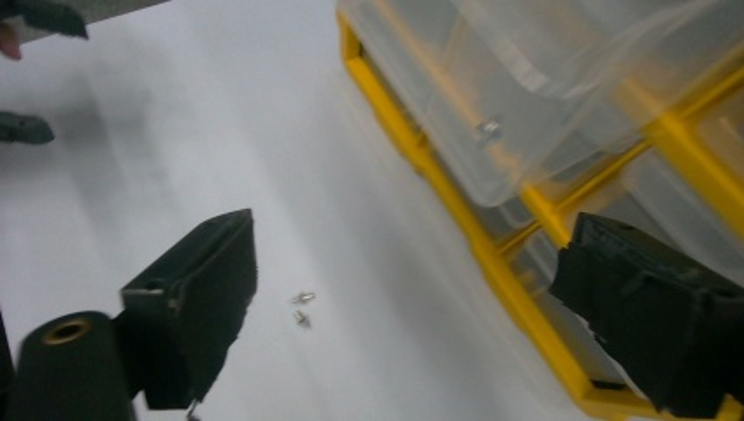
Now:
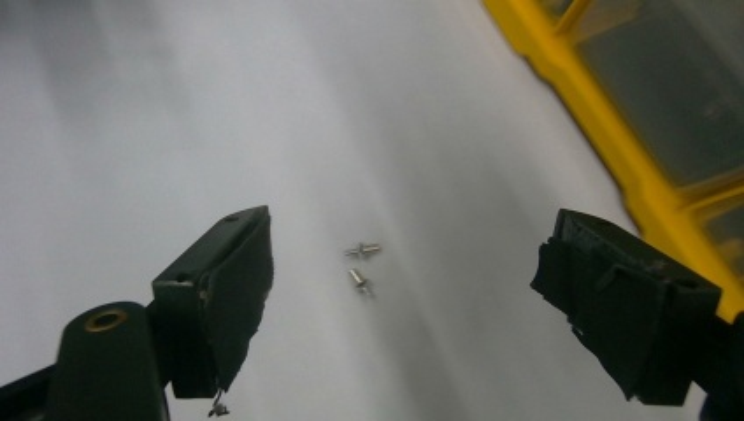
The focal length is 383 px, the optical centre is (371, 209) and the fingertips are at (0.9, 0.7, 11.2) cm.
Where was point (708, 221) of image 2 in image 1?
[510, 262]
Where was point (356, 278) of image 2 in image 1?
[298, 316]
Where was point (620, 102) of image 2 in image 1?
[458, 189]
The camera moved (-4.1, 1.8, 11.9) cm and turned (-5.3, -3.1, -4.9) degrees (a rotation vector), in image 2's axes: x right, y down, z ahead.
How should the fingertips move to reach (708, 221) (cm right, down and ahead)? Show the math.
Match in image 1: (510, 262)
Lens distortion: small
With the camera's turn undone = (510, 262) rotated by (5.3, 3.1, 4.9) degrees = (529, 240)
Parallax in x = 529 - 708 = -179 px
Pixels from centre = 529 - 371 = 158 px
Depth = (focal length * move right - pixels from centre * move ahead) / parallax = (383 * (-4.1) - 158 * 11.9) / (-179) = (-1570.3 - 1880.2) / (-179) = -3450.5 / (-179) = 19.3 cm
Right of the camera ~ 17.2 cm
Down from the camera ~ 0.6 cm
From the fingertips = (right, down, depth) - fingertips = (17.2, 0.6, 19.3) - (0.9, 0.7, 11.2) = (16.3, -0.1, 8.1) cm
Would the fingertips close on that exact spot? no
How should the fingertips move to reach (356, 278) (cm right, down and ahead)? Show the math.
Match in image 1: (298, 316)
Lens distortion: small
With the camera's turn undone = (298, 316) rotated by (5.3, 3.1, 4.9) degrees = (313, 272)
Parallax in x = 313 - 356 = -43 px
Pixels from centre = 313 - 371 = -58 px
Depth = (focal length * move right - pixels from centre * move ahead) / parallax = (383 * (-4.1) - (-58) * 11.9) / (-43) = (-1570.3 - (-690.2)) / (-43) = -880.1 / (-43) = 20.5 cm
Right of the camera = (x - centre x) * depth / focal length = (356 - 371) * 20.5 / 383 = -0.8 cm
Down from the camera = (y - centre y) * depth / focal length = (278 - 209) * 20.5 / 383 = 3.7 cm
From the fingertips = (right, down, depth) - fingertips = (-0.8, 3.7, 20.5) - (0.9, 0.7, 11.2) = (-1.7, 3.0, 9.3) cm
Would the fingertips close on that exact spot? no
